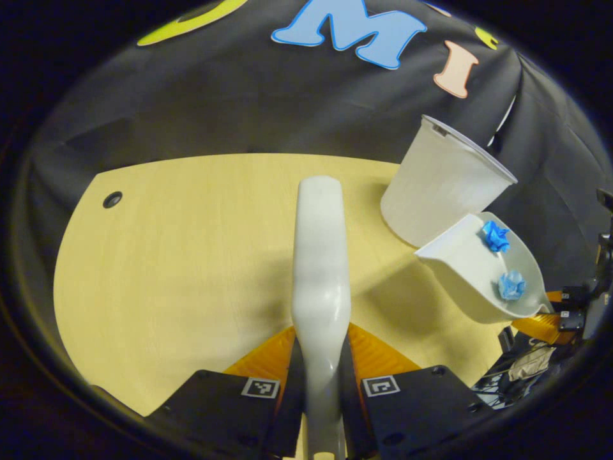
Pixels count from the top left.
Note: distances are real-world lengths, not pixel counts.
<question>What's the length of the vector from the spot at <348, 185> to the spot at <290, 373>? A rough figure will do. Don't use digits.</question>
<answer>Forty-three centimetres</answer>
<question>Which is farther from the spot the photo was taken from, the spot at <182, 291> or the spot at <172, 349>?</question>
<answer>The spot at <182, 291></answer>
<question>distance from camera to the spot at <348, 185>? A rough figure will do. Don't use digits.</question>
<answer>Forty-four centimetres</answer>
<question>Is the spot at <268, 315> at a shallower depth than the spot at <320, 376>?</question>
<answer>No</answer>
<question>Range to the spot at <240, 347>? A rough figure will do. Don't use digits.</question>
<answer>Twenty centimetres</answer>
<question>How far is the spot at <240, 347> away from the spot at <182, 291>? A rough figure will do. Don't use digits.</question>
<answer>Eleven centimetres</answer>
